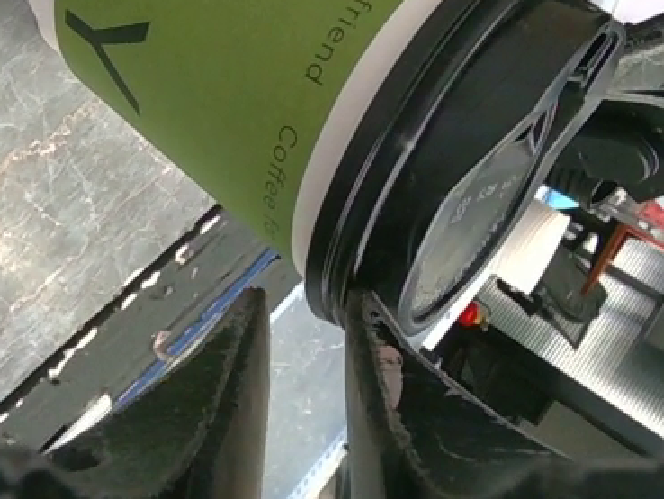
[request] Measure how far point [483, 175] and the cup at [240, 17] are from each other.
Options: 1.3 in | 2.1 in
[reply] 2.1 in
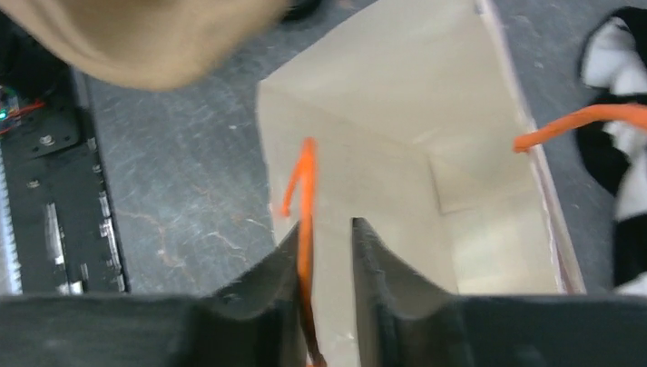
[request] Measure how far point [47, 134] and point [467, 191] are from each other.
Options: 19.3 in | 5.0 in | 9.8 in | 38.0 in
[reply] 19.3 in
